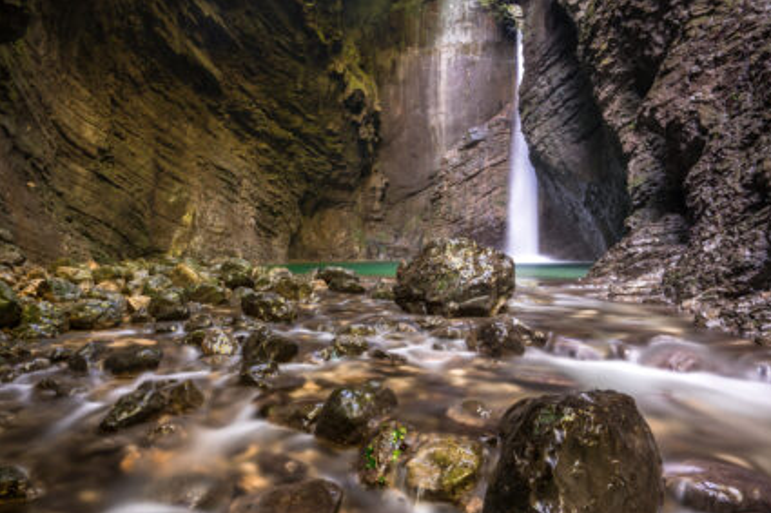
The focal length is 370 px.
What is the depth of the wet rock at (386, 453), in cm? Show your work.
Edge pixels: (398, 420), (366, 485)
Real span ≈ 32.5 cm
Span in the image = √((398 - 366)² + (485 - 420)²) = 72 px
Distance = focal length × real span / span in the image = 370 × 32.5 / 72 = 167.0 cm
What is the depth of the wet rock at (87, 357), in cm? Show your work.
Edge pixels: (68, 369), (103, 345)
Real span ≈ 33.5 cm
Span in the image = √((103 - 68)² + (369 - 345)²) = 42 px
Distance = focal length × real span / span in the image = 370 × 33.5 / 42 = 295.1 cm
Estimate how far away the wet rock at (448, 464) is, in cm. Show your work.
Edge pixels: (404, 465), (483, 465)
Real span ≈ 33.0 cm
Span in the image = 483 - 404 = 79 px
Distance = focal length × real span / span in the image = 370 × 33.0 / 79 = 154.6 cm
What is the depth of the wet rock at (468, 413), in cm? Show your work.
Edge pixels: (448, 406), (490, 420)
Real span ≈ 25.0 cm
Span in the image = √((490 - 448)² + (420 - 406)²) = 44 px
Distance = focal length × real span / span in the image = 370 × 25.0 / 44 = 210.2 cm
